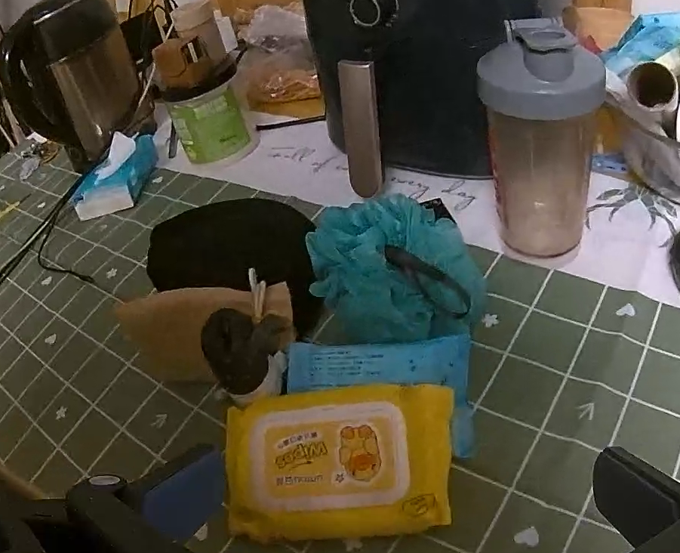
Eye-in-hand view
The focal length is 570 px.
The range from the camera to the yellow wipes pack at (340, 474) is 30.3cm.
The z-distance from the camera to the rolled dark sock at (242, 353) is 33.4cm.
The distance between the lens and the teal bath pouf at (397, 273) is 33.7cm.
The tissue pack at (114, 179) sits 63.1cm from the camera.
The distance between the camera and the kettle at (69, 81) comes out to 66.0cm.
The camera sees the folded black cloth at (227, 243) at a depth of 38.4cm.
Of the two, the air fryer at (442, 39) and the shaker bottle at (540, 145), the one nearest the camera is the shaker bottle.
Between the tan sponge at (186, 322) and the green tub at (208, 122), the one closer to the camera is the tan sponge.
